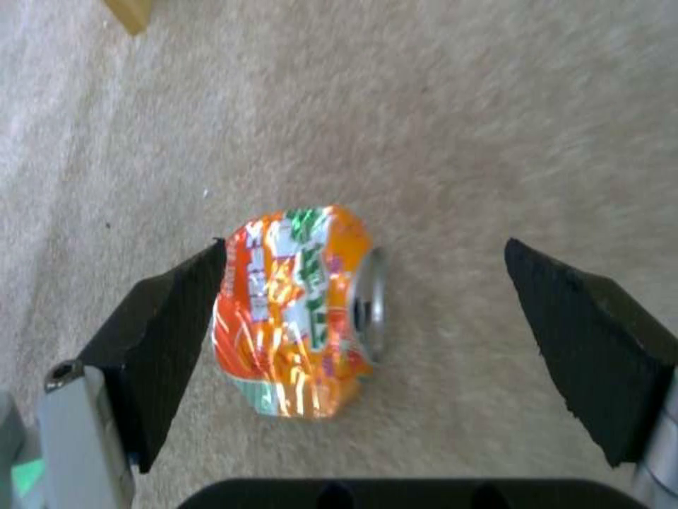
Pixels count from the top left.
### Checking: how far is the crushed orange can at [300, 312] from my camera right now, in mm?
~175 mm.

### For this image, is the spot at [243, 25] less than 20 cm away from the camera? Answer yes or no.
No.

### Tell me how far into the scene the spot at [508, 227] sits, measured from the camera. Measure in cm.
~20.7 cm.

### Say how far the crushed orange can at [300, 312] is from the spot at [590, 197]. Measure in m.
~0.172 m.

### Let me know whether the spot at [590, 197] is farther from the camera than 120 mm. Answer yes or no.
Yes.

